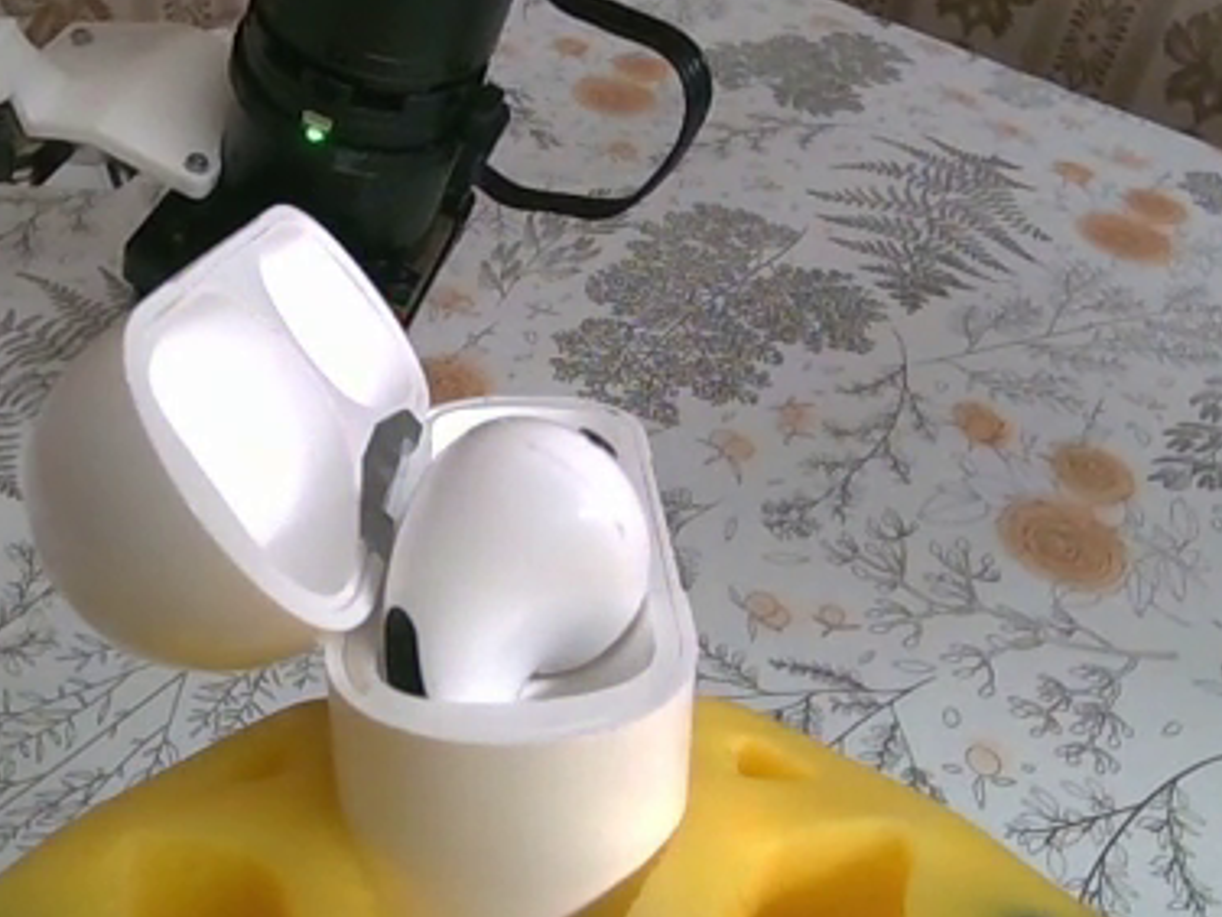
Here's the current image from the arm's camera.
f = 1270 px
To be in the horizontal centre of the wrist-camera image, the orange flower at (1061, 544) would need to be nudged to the left.
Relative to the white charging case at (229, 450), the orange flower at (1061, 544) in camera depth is farther.
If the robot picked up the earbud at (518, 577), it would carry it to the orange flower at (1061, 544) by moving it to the right in the frame.
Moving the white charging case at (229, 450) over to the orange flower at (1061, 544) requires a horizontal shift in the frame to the right.
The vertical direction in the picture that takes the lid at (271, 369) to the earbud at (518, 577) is down.
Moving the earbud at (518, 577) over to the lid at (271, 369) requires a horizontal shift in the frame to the left.
